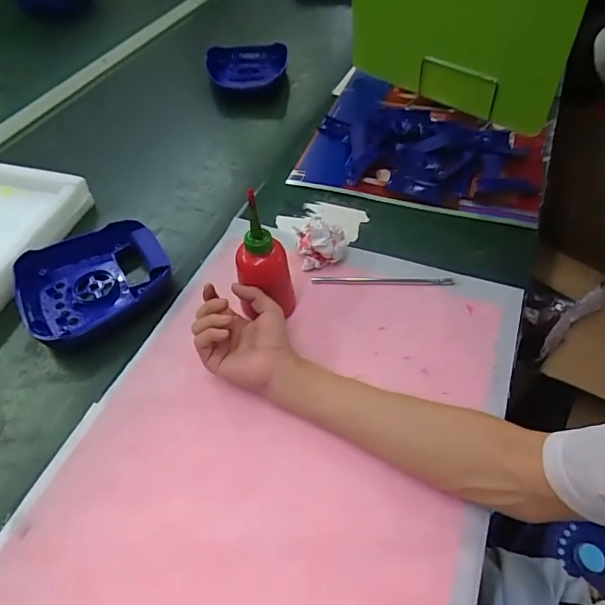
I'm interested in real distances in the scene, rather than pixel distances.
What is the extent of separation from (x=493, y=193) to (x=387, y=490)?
0.471 meters

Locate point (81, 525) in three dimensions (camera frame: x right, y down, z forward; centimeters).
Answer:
(-20.2, 20.4, 43.4)

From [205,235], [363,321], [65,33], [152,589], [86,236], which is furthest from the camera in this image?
[65,33]

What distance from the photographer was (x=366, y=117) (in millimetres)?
844

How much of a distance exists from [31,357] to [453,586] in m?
0.513

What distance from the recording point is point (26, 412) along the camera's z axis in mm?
518

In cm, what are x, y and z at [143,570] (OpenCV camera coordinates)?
(-13.9, 23.5, 41.6)

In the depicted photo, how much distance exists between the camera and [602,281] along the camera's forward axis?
112.3 centimetres

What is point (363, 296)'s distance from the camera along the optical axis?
595mm

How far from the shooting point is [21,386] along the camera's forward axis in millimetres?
542

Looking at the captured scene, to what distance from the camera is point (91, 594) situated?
0.403 metres

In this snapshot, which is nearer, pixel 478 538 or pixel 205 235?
pixel 478 538

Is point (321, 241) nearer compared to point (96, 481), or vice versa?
point (96, 481)

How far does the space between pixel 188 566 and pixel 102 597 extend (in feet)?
0.239

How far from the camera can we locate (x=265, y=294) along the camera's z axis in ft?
1.715

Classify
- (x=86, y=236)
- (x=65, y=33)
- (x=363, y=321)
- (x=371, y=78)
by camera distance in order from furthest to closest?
1. (x=65, y=33)
2. (x=371, y=78)
3. (x=86, y=236)
4. (x=363, y=321)

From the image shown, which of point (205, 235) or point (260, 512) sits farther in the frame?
point (205, 235)

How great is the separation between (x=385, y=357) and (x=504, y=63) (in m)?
0.553

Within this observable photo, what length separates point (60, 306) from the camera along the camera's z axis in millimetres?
608

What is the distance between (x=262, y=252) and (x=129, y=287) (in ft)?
0.678

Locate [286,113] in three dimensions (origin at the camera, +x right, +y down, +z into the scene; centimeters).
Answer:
(-3.3, -38.2, 94.7)

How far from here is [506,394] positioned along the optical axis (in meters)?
0.502

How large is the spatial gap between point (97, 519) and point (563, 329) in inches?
39.06
